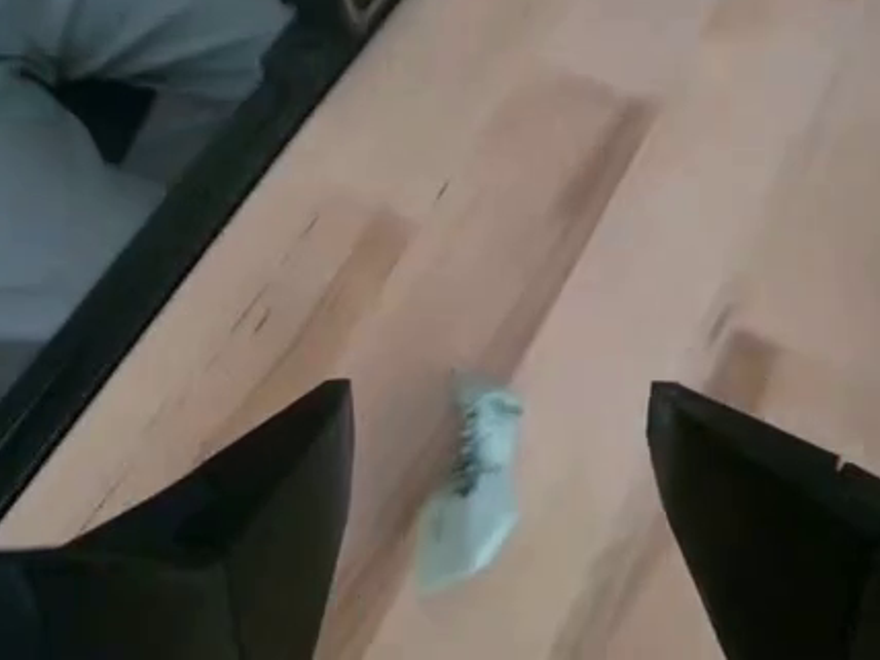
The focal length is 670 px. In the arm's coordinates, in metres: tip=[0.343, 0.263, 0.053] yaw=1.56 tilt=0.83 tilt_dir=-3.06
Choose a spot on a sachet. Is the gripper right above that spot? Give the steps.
Sachet: pixel (473, 486)
Going straight down, the gripper lands at: (514, 466)
Offset right in the image: about -0.009 m
Offset up in the image: about -0.005 m
Image right, in the arm's axes = (cos(yaw), sin(yaw)) = (cos(1.56), sin(1.56)) = (0.011, 1.000)
Image up, in the arm's axes = (-sin(yaw), cos(yaw)) = (-1.000, 0.011)
Move = offset right * image right + offset up * image up = -0.009 * (0.011, 1.000) + (-0.005) * (-1.000, 0.011) = (0.005, -0.009) m
Goal = tip + move = (0.343, 0.263) + (0.005, -0.009) = (0.348, 0.254) m
Distance to move = sqrt(0.005^2 + (-0.009)^2) = 0.010 m
Lined up (within 0.02 m)? 0.010 < 0.02, so yes
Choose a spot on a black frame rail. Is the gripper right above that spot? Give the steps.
Black frame rail: pixel (169, 272)
Going straight down, the gripper lands at: (514, 466)
Offset right in the image: about -0.097 m
Offset up in the image: about 0.058 m
Image right, in the arm's axes = (cos(yaw), sin(yaw)) = (cos(1.56), sin(1.56)) = (0.011, 1.000)
Image up, in the arm's axes = (-sin(yaw), cos(yaw)) = (-1.000, 0.011)
Move = offset right * image right + offset up * image up = -0.097 * (0.011, 1.000) + 0.058 * (-1.000, 0.011) = (-0.059, -0.096) m
Goal = tip + move = (0.343, 0.263) + (-0.059, -0.096) = (0.284, 0.167) m
Distance to move = sqrt((-0.059)^2 + (-0.096)^2) = 0.113 m
Lined up (within 0.02 m)? 0.113 >= 0.02, so no
